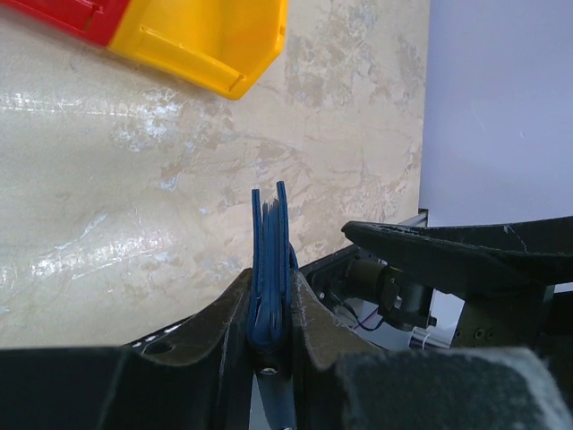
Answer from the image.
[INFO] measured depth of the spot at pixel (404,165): 66.9 centimetres.
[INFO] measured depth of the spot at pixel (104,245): 29.2 centimetres.
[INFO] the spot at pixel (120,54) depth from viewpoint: 25.2 centimetres.
